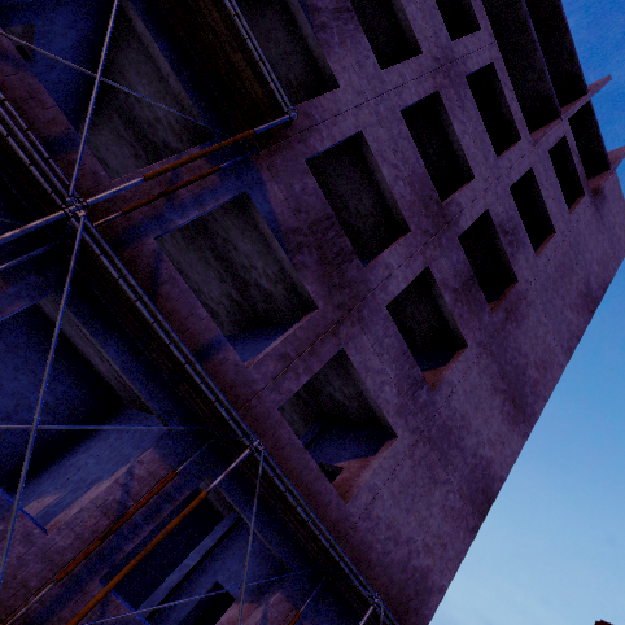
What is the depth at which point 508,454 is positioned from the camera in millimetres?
13044

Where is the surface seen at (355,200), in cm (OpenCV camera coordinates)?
(141, -342, 1307)

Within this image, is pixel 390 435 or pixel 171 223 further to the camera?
pixel 390 435

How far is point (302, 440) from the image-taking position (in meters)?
13.6

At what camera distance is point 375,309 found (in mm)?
10497

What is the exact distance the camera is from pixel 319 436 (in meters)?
13.6

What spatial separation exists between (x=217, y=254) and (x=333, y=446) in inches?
263

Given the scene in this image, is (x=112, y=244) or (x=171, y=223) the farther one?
(x=171, y=223)

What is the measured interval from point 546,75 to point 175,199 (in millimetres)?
17998

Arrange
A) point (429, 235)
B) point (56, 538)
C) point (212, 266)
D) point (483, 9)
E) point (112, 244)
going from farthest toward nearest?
1. point (483, 9)
2. point (212, 266)
3. point (429, 235)
4. point (112, 244)
5. point (56, 538)

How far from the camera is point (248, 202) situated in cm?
910

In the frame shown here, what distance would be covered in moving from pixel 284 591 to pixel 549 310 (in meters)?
13.7

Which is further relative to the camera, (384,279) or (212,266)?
(212,266)

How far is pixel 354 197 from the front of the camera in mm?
13053

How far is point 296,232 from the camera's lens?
9462 millimetres

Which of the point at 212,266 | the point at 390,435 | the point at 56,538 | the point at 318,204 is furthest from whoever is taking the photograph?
the point at 212,266

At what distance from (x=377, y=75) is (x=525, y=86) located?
442 inches

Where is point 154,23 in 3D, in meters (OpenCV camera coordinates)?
(-2.82, -5.24, 8.34)

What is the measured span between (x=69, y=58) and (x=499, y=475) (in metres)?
16.0

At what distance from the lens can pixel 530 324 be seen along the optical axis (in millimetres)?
14730

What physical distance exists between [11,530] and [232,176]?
6.76 metres

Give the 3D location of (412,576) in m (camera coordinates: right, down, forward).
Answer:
(2.62, 6.86, 10.07)

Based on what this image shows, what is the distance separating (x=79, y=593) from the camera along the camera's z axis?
639 cm
